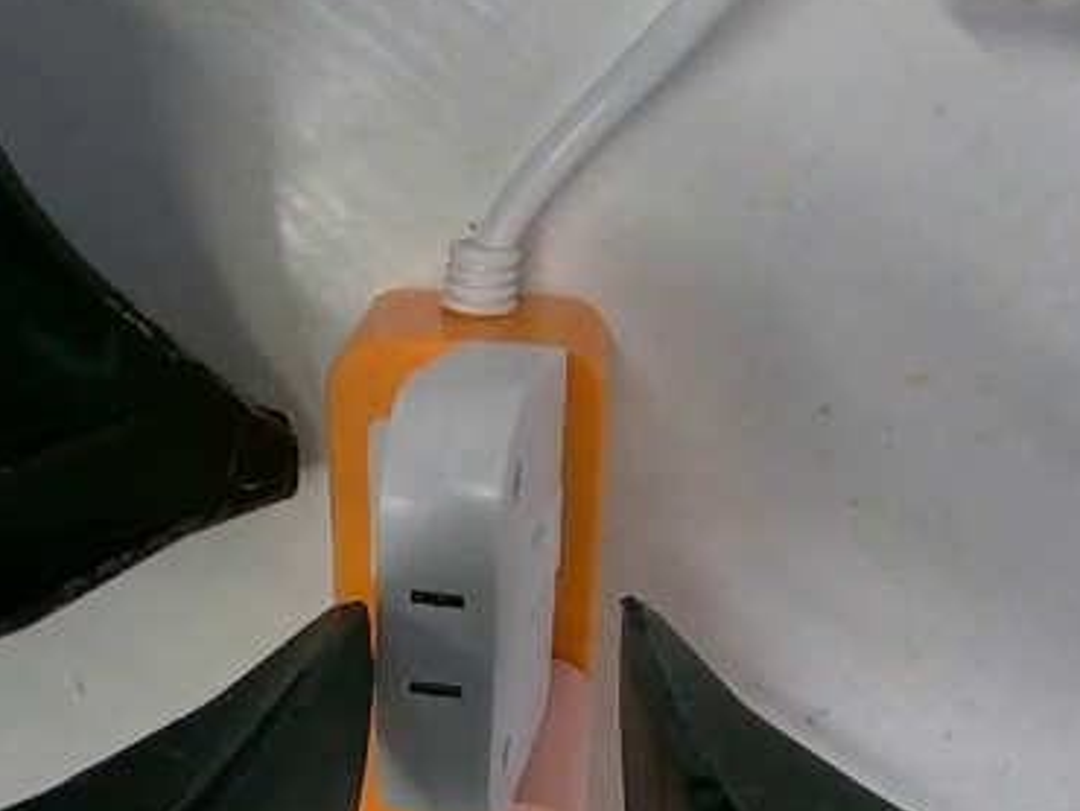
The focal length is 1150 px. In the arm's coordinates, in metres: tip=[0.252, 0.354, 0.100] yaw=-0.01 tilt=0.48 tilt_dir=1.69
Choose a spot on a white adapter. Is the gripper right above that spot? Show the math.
White adapter: pixel (465, 523)
Spot straight below the gripper: (490, 632)
Offset right in the image: about -0.002 m
Offset up in the image: about 0.016 m
Image right, in the arm's axes = (cos(yaw), sin(yaw)) = (cos(-0.01), sin(-0.01)) = (1.000, -0.010)
Image up, in the arm's axes = (-sin(yaw), cos(yaw)) = (0.010, 1.000)
Move = offset right * image right + offset up * image up = -0.002 * (1.000, -0.010) + 0.016 * (0.010, 1.000) = (-0.002, 0.016) m
Goal = tip + move = (0.252, 0.354) + (-0.002, 0.016) = (0.250, 0.370) m
Length of the move = sqrt((-0.002)^2 + 0.016^2) = 0.016 m
Lined up (within 0.02 m)? 0.016 < 0.02, so yes
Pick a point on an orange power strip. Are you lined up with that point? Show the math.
Orange power strip: pixel (407, 328)
Spot straight below the gripper: (490, 632)
Offset right in the image: about -0.020 m
Offset up in the image: about 0.024 m
Image right, in the arm's axes = (cos(yaw), sin(yaw)) = (cos(-0.01), sin(-0.01)) = (1.000, -0.010)
Image up, in the arm's axes = (-sin(yaw), cos(yaw)) = (0.010, 1.000)
Move = offset right * image right + offset up * image up = -0.020 * (1.000, -0.010) + 0.024 * (0.010, 1.000) = (-0.020, 0.024) m
Goal = tip + move = (0.252, 0.354) + (-0.020, 0.024) = (0.232, 0.378) m
Length of the move = sqrt((-0.020)^2 + 0.024^2) = 0.031 m
Lined up (within 0.02 m)? 0.031 >= 0.02, so no
